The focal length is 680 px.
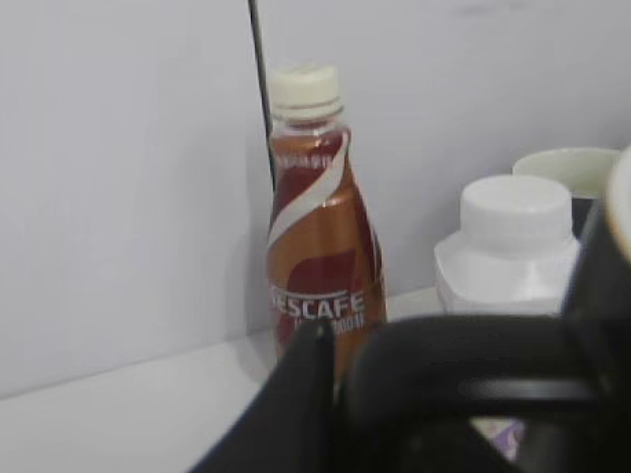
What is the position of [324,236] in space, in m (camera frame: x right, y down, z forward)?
(0.004, 0.000, 0.304)

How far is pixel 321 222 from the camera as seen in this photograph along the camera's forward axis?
0.302 m

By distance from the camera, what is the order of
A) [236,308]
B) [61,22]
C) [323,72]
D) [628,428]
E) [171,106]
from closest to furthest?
[628,428], [323,72], [61,22], [171,106], [236,308]

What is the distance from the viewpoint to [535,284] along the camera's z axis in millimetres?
236

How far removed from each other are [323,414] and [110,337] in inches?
12.42

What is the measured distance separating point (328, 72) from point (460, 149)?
0.495 ft

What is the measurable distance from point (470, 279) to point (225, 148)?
0.561 feet

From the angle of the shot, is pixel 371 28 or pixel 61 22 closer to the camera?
pixel 61 22

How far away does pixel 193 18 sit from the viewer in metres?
0.334

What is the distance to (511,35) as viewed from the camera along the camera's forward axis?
15.60 inches

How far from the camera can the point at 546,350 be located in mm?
88

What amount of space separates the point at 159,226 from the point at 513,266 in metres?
0.201

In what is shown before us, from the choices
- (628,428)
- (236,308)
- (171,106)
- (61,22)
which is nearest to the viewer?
(628,428)

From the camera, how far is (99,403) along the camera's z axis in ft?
1.184

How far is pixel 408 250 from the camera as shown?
428mm

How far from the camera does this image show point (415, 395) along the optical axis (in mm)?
89

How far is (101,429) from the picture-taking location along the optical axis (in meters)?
0.343

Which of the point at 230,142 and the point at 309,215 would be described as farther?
the point at 230,142

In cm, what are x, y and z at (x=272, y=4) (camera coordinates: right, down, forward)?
(-2.3, -12.0, 34.5)

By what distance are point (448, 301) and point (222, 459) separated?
186 mm

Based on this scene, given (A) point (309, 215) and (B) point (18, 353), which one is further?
(B) point (18, 353)

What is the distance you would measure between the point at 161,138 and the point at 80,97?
1.72 inches

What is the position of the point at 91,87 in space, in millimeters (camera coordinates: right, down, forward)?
(-109, -73, 332)
